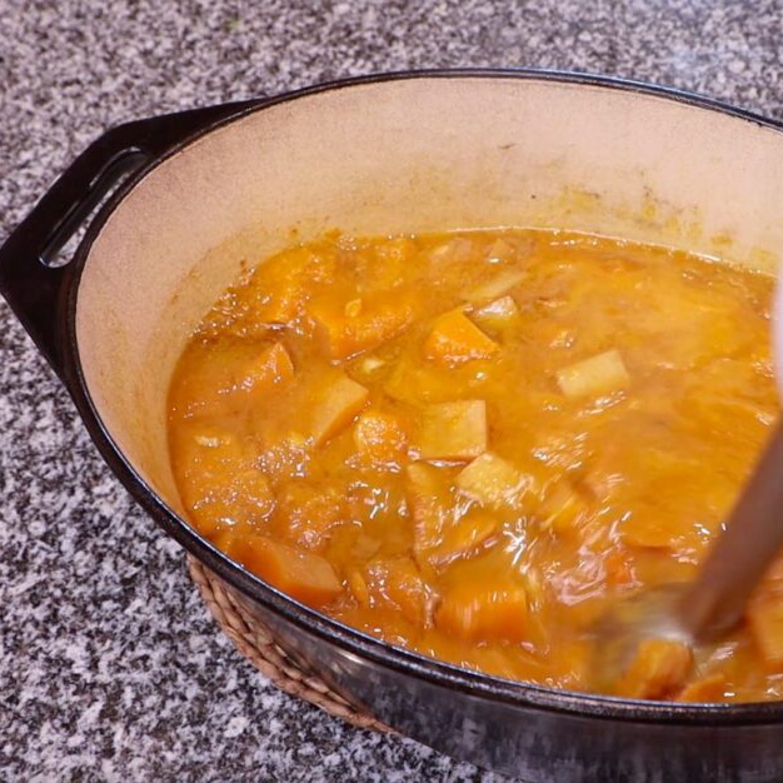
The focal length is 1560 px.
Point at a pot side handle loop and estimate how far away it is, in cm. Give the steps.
Position in the image: (74, 209)
Edge pixels: (13, 309), (240, 101)
Span in pixels = √((240 − 13)² + (309 − 101)²) = 308 px
Real span ≈ 8.9 cm
Depth = focal length × real span / span in pixels = 1560 × 8.9 / 308 = 45.1 cm
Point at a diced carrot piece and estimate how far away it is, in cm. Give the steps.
Position in the image: (288, 569)
Edge pixels: (234, 542), (338, 593)
Span in pixels = √((338 − 234)² + (593 − 542)²) = 116 px
Real span ≈ 3.3 cm
Depth = focal length × real span / span in pixels = 1560 × 3.3 / 116 = 44.4 cm
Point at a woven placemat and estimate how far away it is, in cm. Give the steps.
Position in the image: (273, 653)
Edge pixels: (188, 573), (390, 729)
Span in pixels = √((390 − 188)² + (729 − 573)²) = 255 px
Real span ≈ 7.4 cm
Depth = focal length × real span / span in pixels = 1560 × 7.4 / 255 = 45.3 cm
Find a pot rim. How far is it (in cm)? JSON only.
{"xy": [558, 698], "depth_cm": 36.1}
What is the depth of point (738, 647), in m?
0.432
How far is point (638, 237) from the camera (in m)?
0.571
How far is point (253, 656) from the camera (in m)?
0.450
